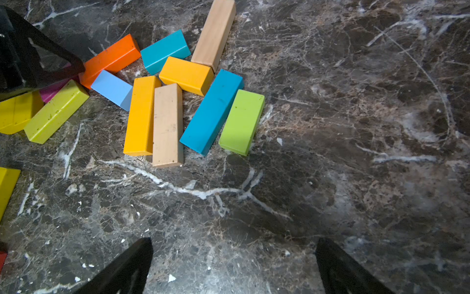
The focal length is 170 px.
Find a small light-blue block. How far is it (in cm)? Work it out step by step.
Pixel: (112, 90)
Opposite edges: (109, 99), (121, 79)
Span in pixels = sqrt((121 - 109)^2 + (99 - 79)^2) = 23 px
Actual span ≈ 2.9 cm
Depth = focal length * actual span / span in pixels = 170 * 2.9 / 23 = 21.4 cm
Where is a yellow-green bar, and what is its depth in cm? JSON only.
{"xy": [57, 112], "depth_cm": 22.1}
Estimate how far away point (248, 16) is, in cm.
21.7
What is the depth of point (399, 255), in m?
0.13
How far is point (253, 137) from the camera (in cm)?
17.7
